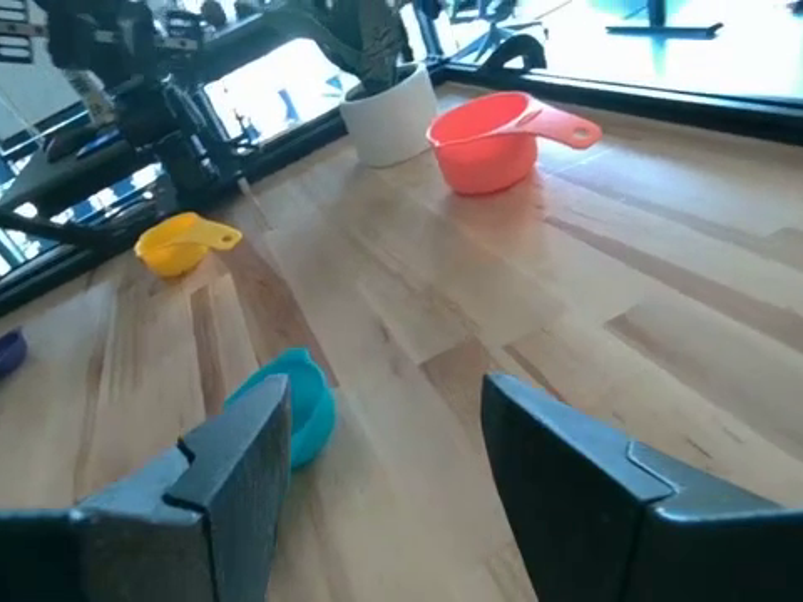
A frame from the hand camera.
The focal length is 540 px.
When passing the red measuring cup at (489, 168) over to the yellow plastic measuring cup at (173, 244), does the object travel rightward in the photo?
(A) no
(B) yes
-> A
Horizontally in the camera view, the space between the yellow plastic measuring cup at (173, 244) and the red measuring cup at (489, 168) lies on which side of the red measuring cup at (489, 168), left or right?
(A) right
(B) left
-> B
